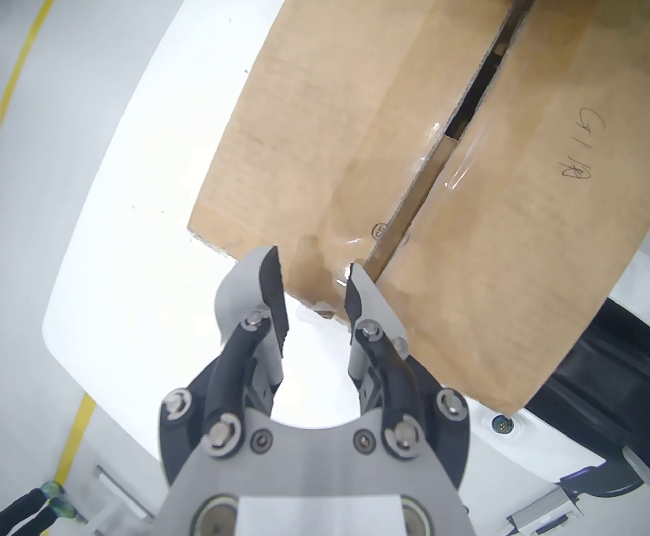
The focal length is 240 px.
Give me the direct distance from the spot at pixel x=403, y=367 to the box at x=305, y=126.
5.2 inches
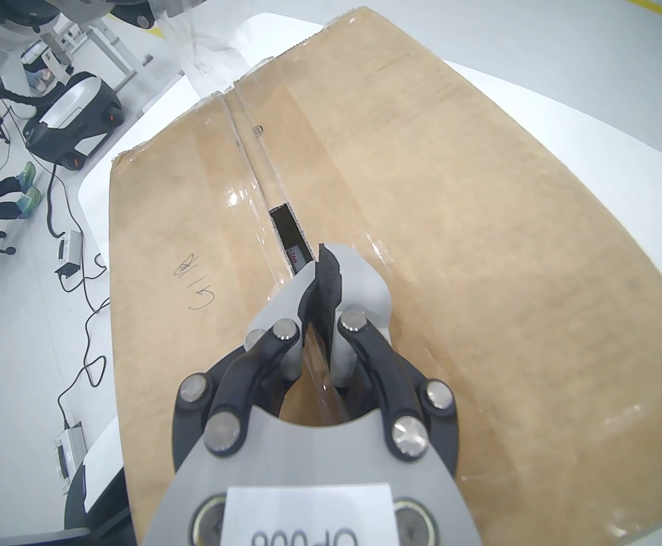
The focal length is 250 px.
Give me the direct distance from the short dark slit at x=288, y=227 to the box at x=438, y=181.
3.3 inches
